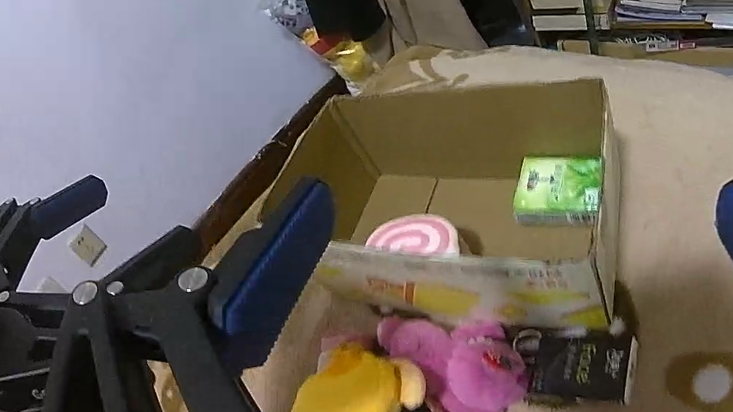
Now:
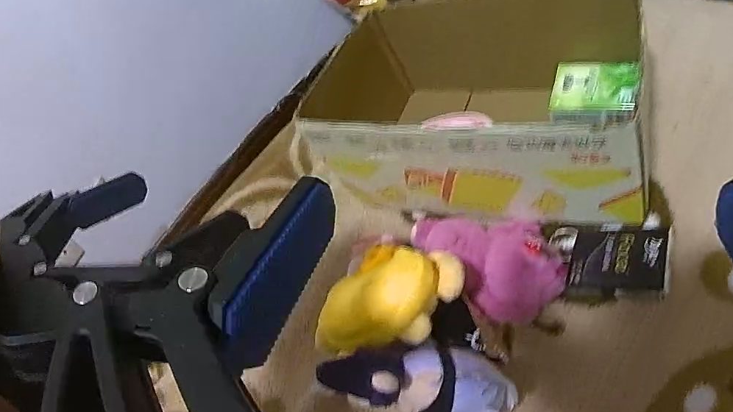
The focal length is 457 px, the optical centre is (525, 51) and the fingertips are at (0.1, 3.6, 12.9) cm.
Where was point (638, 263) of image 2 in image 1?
[600, 374]
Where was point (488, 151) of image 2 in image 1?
[443, 272]
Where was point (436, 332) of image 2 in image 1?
out of view
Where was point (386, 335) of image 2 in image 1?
out of view
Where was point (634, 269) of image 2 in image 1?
[595, 379]
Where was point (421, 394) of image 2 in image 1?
out of view
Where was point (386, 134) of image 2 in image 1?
[343, 250]
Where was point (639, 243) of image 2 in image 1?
[601, 354]
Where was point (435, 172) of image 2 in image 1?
[395, 282]
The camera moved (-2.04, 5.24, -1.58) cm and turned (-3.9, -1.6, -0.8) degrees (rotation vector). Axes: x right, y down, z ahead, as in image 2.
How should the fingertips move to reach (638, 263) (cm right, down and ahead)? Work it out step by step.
Match in image 1: (600, 374)
Lens distortion: too large to triangulate
Estimated depth ~ 25.3 cm
Right of the camera ~ 7.0 cm
Down from the camera ~ 13.1 cm
Offset = (right, down, depth) - fingertips = (7.0, 13.1, 25.3) - (0.1, 3.6, 12.9) = (6.9, 9.5, 12.4) cm
Between the fingers? no
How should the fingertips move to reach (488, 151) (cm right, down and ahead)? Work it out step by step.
Match in image 1: (443, 272)
Lens distortion: too large to triangulate
Estimated depth ~ 26.4 cm
Right of the camera = (x - centre x) * depth / focal length = (488 - 525) * 26.4 / 457 = -2.1 cm
Down from the camera = (y - centre y) * depth / focal length = (151 - 51) * 26.4 / 457 = 5.8 cm
Offset = (right, down, depth) - fingertips = (-2.1, 5.8, 26.4) - (0.1, 3.6, 12.9) = (-2.2, 2.2, 13.5) cm
Between the fingers? no
